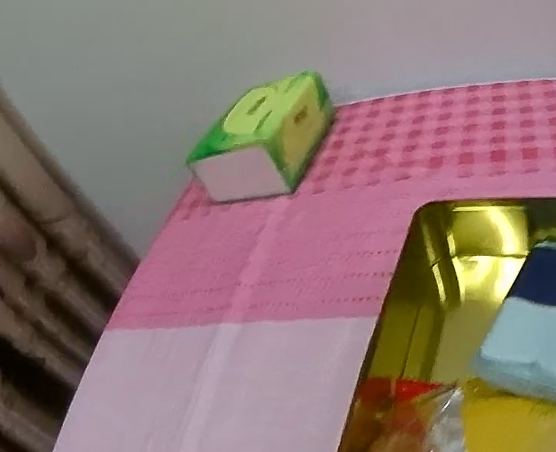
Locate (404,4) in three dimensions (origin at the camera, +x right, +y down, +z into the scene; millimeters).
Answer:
(107, -228, 424)

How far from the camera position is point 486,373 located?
171 millimetres

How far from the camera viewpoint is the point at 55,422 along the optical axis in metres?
0.724

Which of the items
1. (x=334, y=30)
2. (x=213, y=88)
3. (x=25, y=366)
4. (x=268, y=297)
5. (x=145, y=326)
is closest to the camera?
(x=268, y=297)

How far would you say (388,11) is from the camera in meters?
0.436

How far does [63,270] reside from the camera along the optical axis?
31.18 inches

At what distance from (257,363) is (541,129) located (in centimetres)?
29.4

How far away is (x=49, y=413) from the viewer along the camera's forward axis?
2.366 ft

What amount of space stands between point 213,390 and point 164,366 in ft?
0.195

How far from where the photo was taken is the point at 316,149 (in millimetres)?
464

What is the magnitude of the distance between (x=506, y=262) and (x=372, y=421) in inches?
5.27

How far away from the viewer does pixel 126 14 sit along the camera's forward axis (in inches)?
21.03

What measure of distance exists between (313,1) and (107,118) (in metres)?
0.362

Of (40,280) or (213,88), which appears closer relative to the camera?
(213,88)

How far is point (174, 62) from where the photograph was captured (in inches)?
22.31

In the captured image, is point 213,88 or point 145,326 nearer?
point 145,326

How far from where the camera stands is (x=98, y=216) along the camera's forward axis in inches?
33.36

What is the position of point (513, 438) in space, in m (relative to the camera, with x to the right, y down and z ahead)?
(0.090, 0.081, 0.150)

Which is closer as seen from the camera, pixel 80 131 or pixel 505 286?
pixel 505 286

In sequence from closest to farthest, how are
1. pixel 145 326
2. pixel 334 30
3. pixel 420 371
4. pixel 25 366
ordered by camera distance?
1. pixel 420 371
2. pixel 145 326
3. pixel 334 30
4. pixel 25 366

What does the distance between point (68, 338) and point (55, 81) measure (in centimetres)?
43.5

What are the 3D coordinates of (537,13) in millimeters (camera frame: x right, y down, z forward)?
(223, -223, 372)

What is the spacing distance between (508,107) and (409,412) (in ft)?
1.060
